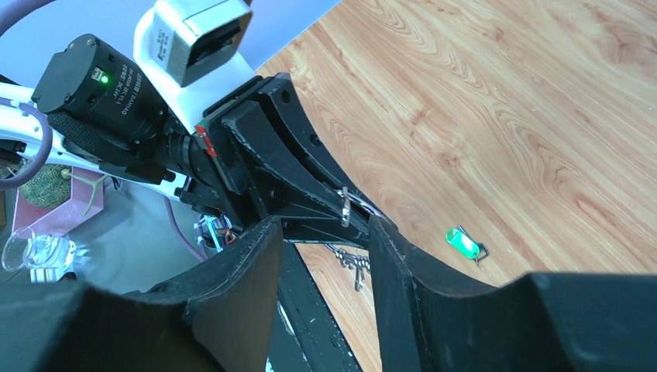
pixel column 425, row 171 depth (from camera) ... 19.8 inches
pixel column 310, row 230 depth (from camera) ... 9.1 inches
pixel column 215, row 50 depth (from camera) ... 6.6 inches
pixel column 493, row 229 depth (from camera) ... 17.5 inches
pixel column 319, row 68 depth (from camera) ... 25.3 inches
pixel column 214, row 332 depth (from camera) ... 2.5 inches
